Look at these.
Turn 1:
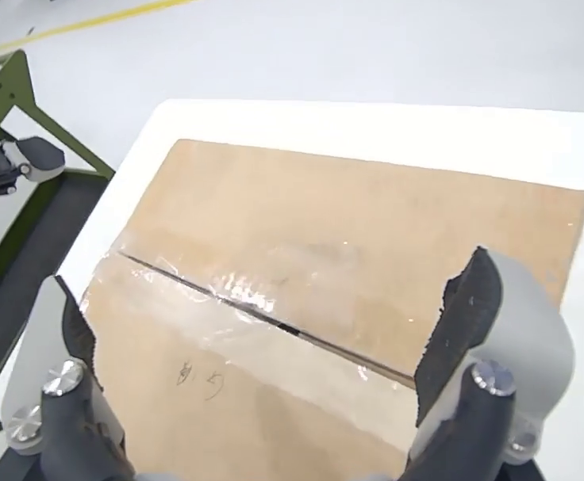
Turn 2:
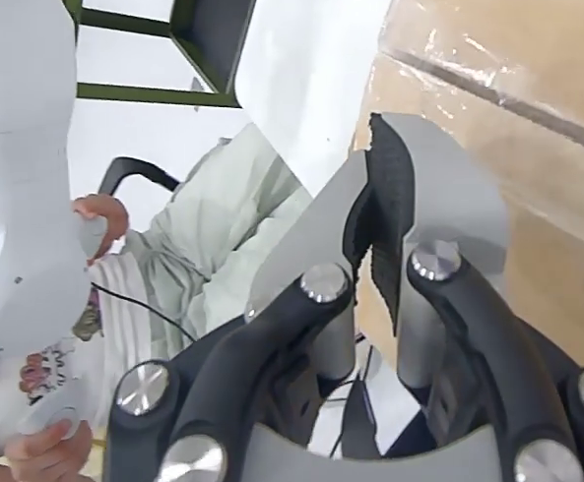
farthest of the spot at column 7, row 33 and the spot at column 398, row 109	The spot at column 7, row 33.
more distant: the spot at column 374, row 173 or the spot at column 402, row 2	The spot at column 402, row 2.
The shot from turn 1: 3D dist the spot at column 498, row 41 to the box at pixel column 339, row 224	1.39 m.
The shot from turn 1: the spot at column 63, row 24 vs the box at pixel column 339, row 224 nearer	The box at pixel column 339, row 224.
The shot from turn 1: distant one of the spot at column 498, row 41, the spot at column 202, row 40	The spot at column 202, row 40.
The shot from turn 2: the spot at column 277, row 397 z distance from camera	0.08 m.
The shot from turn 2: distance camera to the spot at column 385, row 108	0.17 m.
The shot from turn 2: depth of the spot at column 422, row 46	0.15 m.
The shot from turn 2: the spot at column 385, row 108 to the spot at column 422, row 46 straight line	0.03 m.
